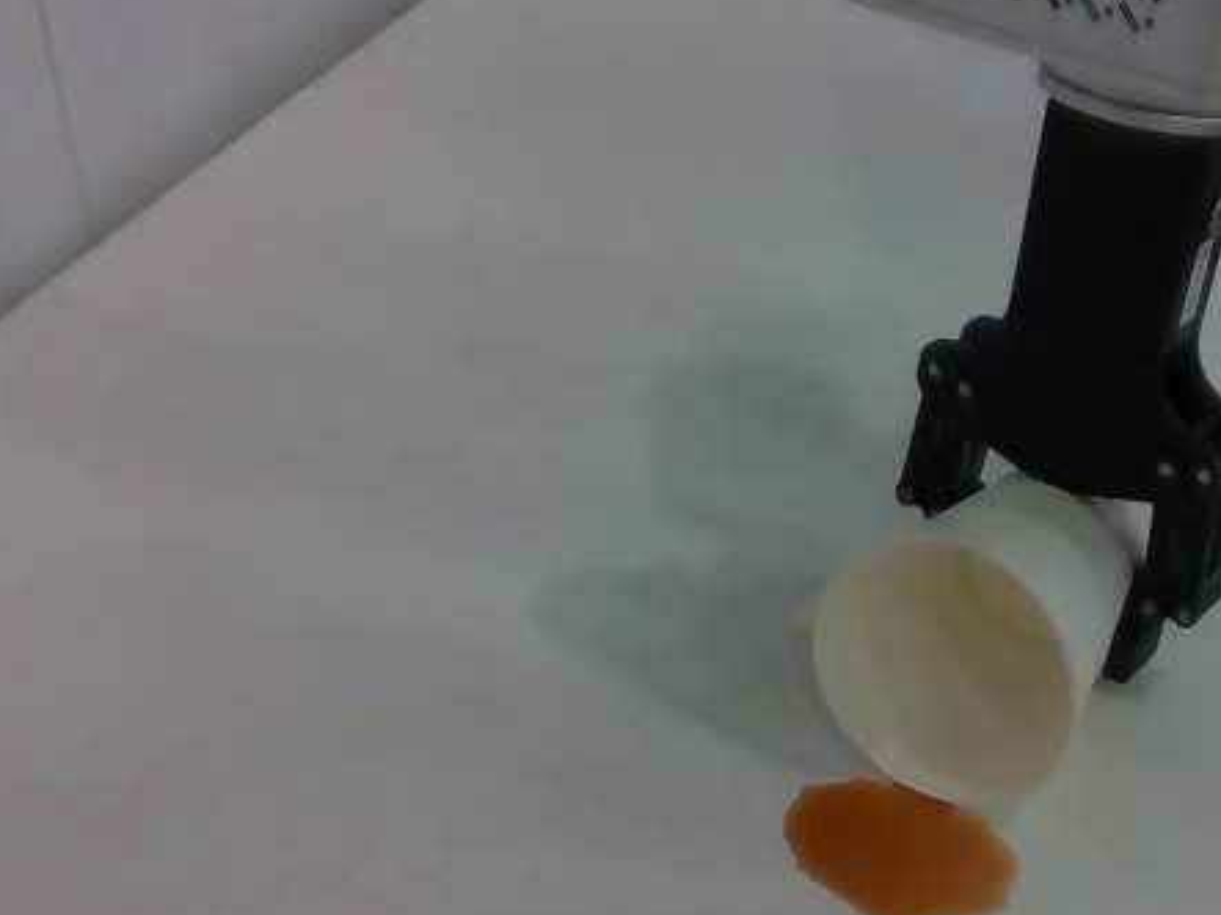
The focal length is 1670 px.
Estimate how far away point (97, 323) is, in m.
0.557
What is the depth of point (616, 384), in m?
0.564
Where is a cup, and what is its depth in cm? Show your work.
Position in the image: (955, 671)
Opposite edges: (899, 781), (1026, 479)
Size in pixels = sqrt((1026 - 899)^2 + (781 - 479)^2) = 328 px
True size ≈ 8.5 cm
Depth = focal length * true size / size in pixels = 1670 * 8.5 / 328 = 43.3 cm
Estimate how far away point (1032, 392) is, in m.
0.423
